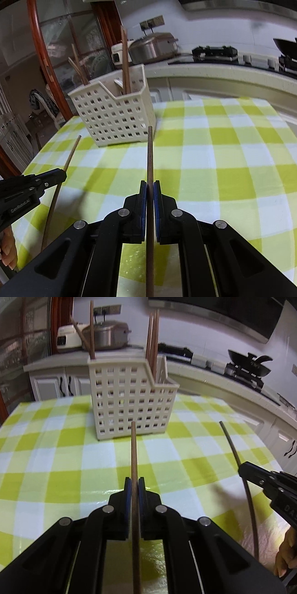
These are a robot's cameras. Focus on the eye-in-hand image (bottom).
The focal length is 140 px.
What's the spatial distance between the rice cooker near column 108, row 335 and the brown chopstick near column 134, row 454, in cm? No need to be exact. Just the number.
81
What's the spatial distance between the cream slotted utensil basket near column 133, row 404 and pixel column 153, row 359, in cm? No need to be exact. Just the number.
9
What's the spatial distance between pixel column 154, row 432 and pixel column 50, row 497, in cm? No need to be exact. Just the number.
22
